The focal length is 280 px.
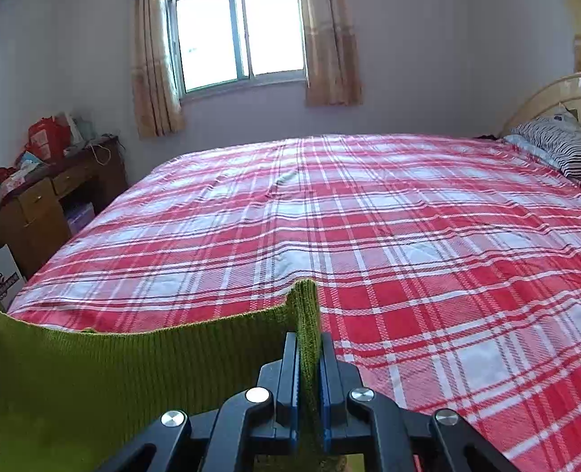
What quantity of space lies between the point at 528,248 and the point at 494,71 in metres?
1.96

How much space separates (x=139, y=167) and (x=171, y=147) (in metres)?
0.33

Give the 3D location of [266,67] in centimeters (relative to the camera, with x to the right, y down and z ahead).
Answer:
(-17.6, -118.5, 167.0)

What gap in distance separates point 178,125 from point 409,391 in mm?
1973

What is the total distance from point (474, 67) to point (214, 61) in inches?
73.79

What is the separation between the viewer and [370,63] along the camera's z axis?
152.7cm

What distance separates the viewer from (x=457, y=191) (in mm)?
462

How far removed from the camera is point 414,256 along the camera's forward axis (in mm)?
298

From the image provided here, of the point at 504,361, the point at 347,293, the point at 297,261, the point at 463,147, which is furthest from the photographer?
the point at 463,147

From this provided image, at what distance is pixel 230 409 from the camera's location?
0.205ft

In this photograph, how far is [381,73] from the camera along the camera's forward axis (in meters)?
1.55

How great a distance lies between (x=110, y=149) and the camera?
1.67 m

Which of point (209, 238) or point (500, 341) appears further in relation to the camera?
point (209, 238)

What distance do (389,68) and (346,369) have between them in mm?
1979

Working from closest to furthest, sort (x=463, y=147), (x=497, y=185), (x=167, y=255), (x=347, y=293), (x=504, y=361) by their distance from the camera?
(x=504, y=361), (x=347, y=293), (x=167, y=255), (x=497, y=185), (x=463, y=147)

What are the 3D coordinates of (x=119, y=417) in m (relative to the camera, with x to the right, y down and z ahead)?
(-0.123, 0.121, 0.134)

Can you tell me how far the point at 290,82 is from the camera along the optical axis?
167.1 centimetres

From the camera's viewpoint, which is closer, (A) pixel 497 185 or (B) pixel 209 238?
(B) pixel 209 238

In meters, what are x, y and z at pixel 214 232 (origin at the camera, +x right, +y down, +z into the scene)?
(-0.116, -0.007, 0.412)

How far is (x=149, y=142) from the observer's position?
181.4 centimetres

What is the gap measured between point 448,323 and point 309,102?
1.76 metres

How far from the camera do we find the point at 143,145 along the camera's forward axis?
1822mm

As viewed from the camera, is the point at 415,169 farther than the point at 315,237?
Yes
